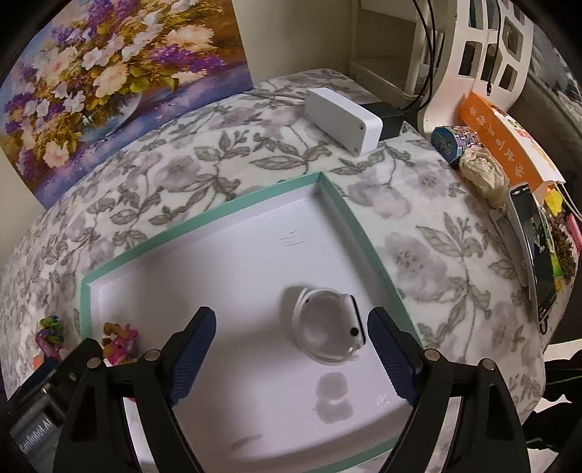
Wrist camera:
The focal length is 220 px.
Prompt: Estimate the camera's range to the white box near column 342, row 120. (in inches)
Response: 8.6 inches.

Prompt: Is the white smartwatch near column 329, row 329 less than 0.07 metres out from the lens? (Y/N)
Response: N.

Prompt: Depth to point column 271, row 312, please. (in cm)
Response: 17.0 centimetres.

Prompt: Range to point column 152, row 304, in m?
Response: 0.179 metres.

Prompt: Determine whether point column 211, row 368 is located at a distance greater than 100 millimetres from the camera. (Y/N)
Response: Y.

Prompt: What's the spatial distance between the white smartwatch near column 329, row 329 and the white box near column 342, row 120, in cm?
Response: 21.6 centimetres.

